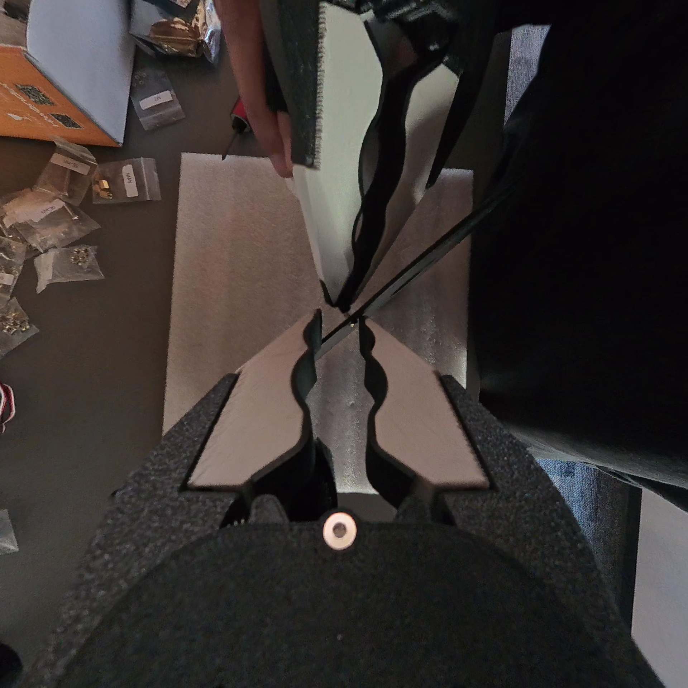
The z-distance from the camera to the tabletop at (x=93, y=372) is 271 millimeters.
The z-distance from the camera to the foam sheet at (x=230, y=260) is 275 millimeters.
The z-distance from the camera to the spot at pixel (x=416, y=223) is 278 millimeters.
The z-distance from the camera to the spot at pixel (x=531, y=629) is 41 millimeters.
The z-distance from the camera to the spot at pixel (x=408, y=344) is 274 millimeters.
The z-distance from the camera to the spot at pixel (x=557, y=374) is 201 millimeters.
